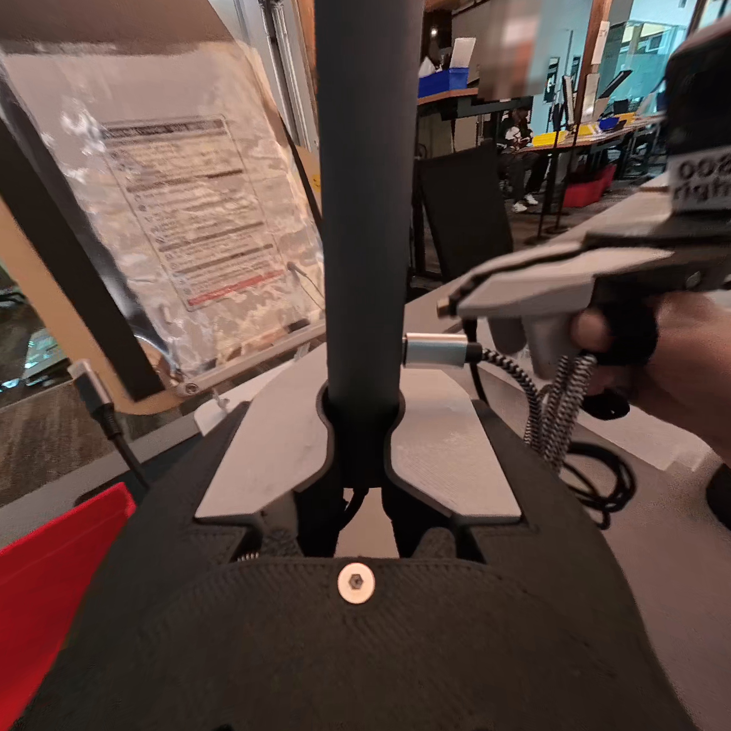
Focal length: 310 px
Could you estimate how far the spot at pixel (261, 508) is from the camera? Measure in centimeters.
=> 6.5 centimeters, roughly.
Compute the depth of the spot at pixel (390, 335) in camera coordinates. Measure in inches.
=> Its depth is about 3.2 inches.
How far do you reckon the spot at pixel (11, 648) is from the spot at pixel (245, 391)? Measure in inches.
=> Just about 13.9 inches.
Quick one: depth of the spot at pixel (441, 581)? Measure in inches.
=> Roughly 2.0 inches.
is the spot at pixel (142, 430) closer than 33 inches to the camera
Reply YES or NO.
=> NO
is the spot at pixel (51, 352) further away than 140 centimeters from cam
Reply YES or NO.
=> YES
